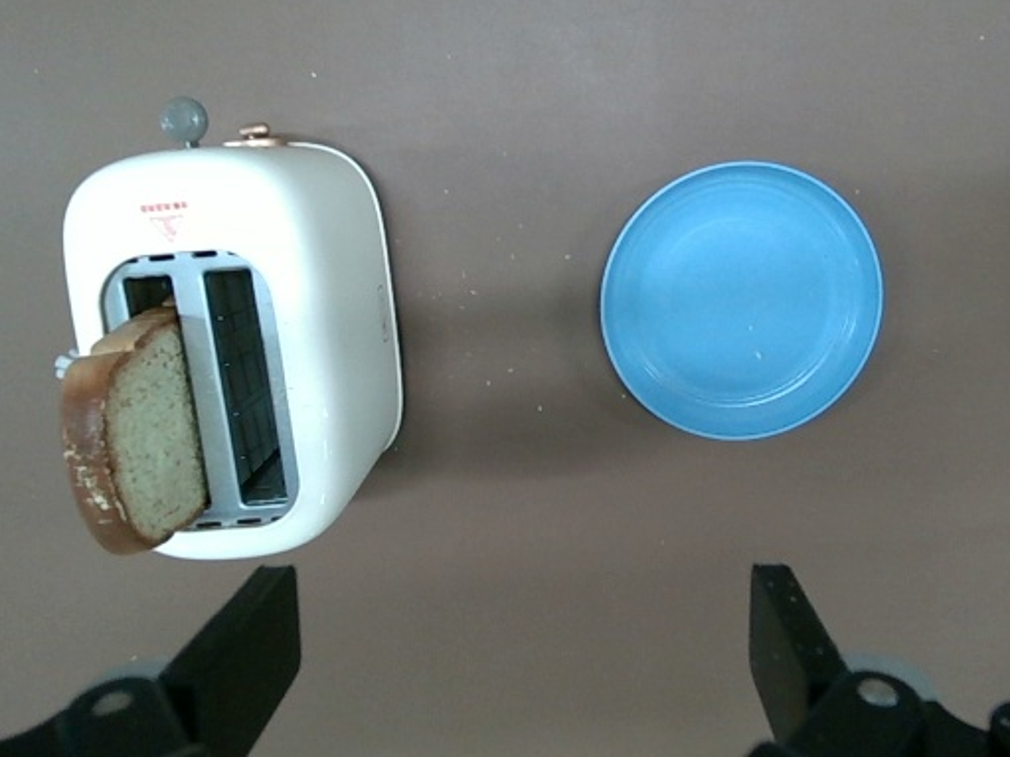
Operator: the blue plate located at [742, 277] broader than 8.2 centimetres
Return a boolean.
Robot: True
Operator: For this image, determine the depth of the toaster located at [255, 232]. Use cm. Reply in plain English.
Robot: It's roughly 38.6 centimetres from the lens.
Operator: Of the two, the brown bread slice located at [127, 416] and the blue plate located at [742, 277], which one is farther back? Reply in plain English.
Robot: The blue plate is the farther one.
